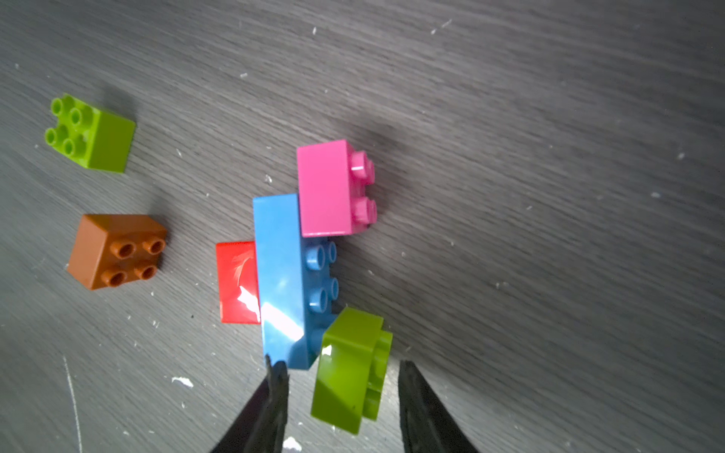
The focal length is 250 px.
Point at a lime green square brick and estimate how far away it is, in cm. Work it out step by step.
Pixel: (91, 136)
Edges: (76, 163), (98, 109)
Size in pixels = sqrt((98 - 76)^2 + (163 - 109)^2) = 58 px
True size: about 3.1 cm
Depth = focal length * true size / size in pixels = 250 * 3.1 / 58 = 13.4 cm
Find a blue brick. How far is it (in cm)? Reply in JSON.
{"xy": [298, 288], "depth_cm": 9.1}
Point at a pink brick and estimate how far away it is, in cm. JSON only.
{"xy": [336, 170], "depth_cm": 8.8}
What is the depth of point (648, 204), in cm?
8.9
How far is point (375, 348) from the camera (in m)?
0.088
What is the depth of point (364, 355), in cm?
8.4
